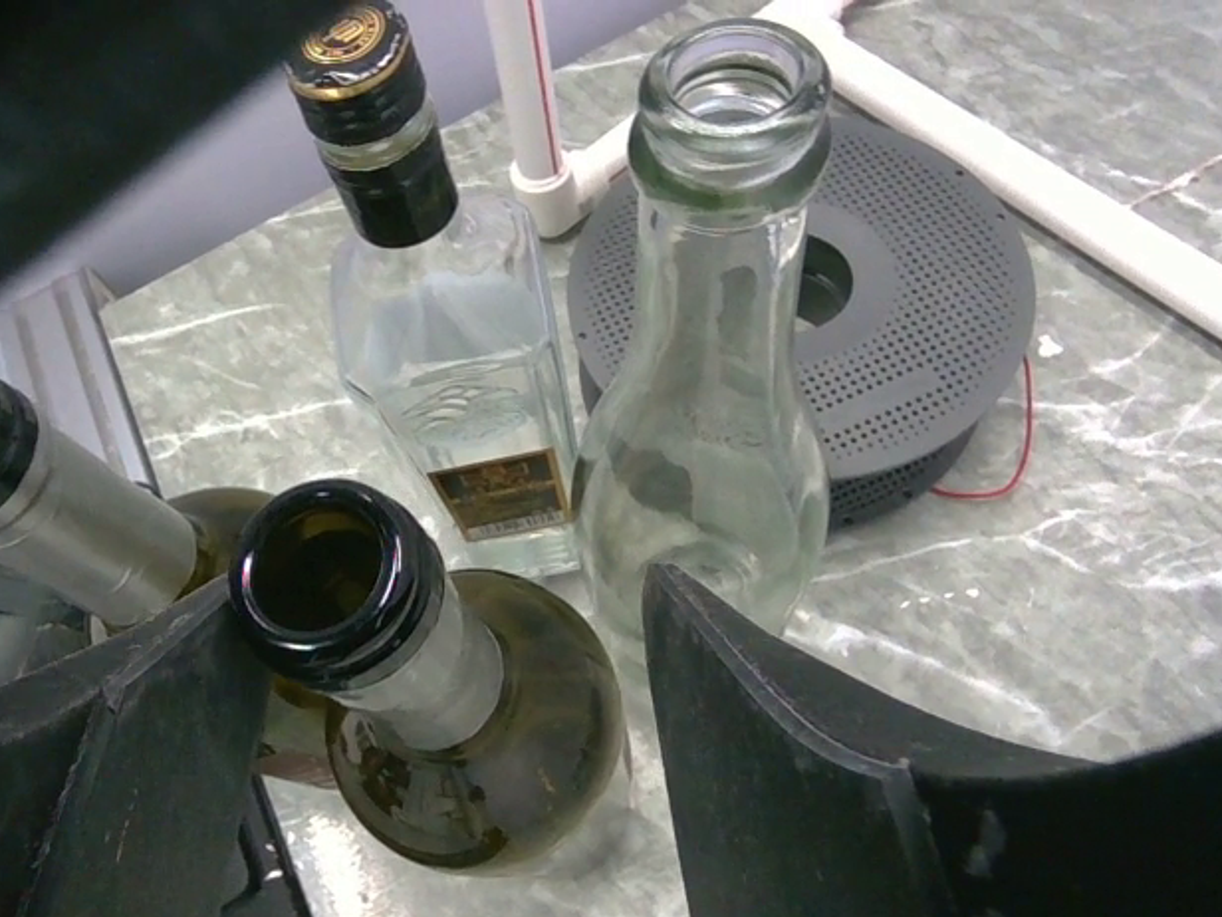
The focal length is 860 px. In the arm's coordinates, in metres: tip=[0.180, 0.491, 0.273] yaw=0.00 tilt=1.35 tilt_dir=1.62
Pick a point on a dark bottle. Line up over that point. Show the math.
Dark bottle: at (455, 659)
Spot straight below the gripper: (458, 580)
Offset right in the image ≈ -0.001 m
Offset up in the image ≈ -0.013 m
Image right, in the arm's axes = (cos(yaw), sin(yaw)) = (cos(0.00), sin(0.00)) = (1.000, 0.000)
Image up, in the arm's axes = (-sin(yaw), cos(yaw)) = (0.000, 1.000)
Move = offset right × image right + offset up × image up = -0.001 × (1.000, 0.000) + (-0.013) × (0.000, 1.000) = (-0.001, -0.013) m
Target = tip + move = (0.180, 0.491) + (-0.001, -0.013) = (0.179, 0.478) m
Distance to move = √((-0.001)² + (-0.013)²) = 0.013 m
Already lined up (within 0.02 m)? 0.013 < 0.02, so yes
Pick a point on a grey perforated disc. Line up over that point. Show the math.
Grey perforated disc: at (911, 358)
Spot straight below the gripper: (458, 580)
Offset right in the image ≈ 0.145 m
Offset up in the image ≈ 0.157 m
Image right, in the arm's axes = (cos(yaw), sin(yaw)) = (cos(0.00), sin(0.00)) = (1.000, 0.000)
Image up, in the arm's axes = (-sin(yaw), cos(yaw)) = (0.000, 1.000)
Move = offset right × image right + offset up × image up = 0.145 × (1.000, 0.000) + 0.157 × (0.000, 1.000) = (0.145, 0.157) m
Target = tip + move = (0.180, 0.491) + (0.145, 0.157) = (0.325, 0.648) m
Distance to move = √(0.145² + 0.157²) = 0.214 m
Already lined up (within 0.02 m)? 0.214 ≥ 0.02, so no
